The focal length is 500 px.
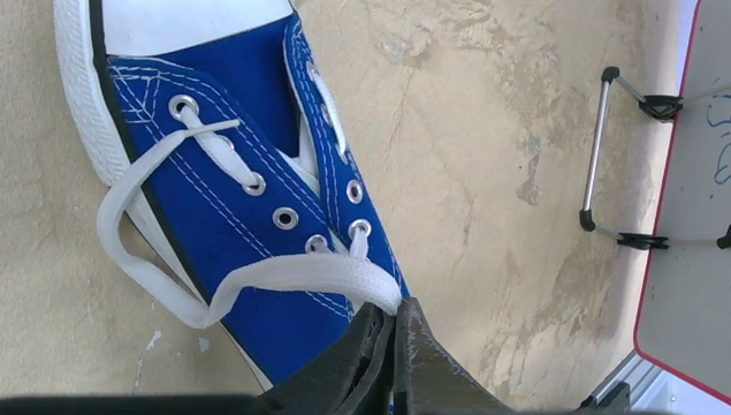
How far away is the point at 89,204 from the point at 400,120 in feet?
0.538

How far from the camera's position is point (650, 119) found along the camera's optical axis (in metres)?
0.542

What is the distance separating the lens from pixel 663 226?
50.7cm

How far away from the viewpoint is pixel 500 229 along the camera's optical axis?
0.368m

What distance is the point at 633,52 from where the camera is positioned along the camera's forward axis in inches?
19.55

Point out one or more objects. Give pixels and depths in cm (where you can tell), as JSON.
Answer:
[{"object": "bench", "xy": [466, 117], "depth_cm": 33.0}, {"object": "white lace", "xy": [305, 272]}]

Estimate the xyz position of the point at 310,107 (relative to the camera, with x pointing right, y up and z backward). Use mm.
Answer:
(-20, 37, -189)

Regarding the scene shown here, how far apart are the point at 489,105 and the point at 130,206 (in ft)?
0.802

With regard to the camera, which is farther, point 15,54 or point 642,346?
point 642,346

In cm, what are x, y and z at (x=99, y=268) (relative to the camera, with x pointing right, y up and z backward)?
(-10.0, -2.3, -19.9)

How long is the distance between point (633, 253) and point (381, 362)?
0.548 meters

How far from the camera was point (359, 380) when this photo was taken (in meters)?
0.084

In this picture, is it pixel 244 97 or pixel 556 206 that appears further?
pixel 556 206

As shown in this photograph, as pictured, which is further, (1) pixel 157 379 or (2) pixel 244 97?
(1) pixel 157 379

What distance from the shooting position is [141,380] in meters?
0.211

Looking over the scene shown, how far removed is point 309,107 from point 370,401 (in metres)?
0.132

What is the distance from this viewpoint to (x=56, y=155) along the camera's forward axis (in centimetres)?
18.7

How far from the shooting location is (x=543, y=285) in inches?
16.43
